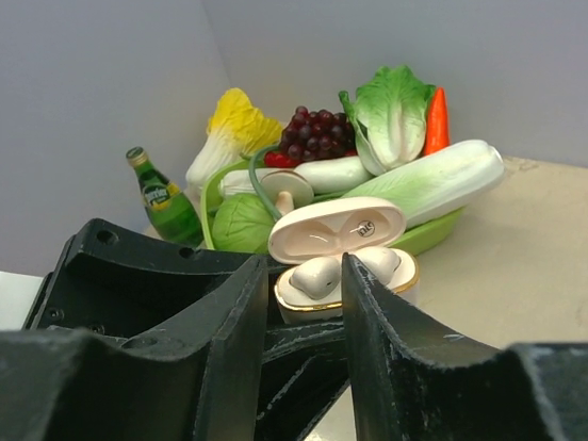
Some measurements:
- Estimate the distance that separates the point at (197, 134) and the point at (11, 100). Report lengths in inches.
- roughly 13 inches
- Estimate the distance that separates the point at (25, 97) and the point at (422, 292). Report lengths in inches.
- roughly 23 inches
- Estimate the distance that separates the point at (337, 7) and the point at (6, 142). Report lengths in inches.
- roughly 20 inches
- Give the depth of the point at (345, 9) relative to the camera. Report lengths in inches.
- I'd estimate 25 inches.
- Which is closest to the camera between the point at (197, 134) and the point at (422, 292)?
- The point at (422, 292) is closer.
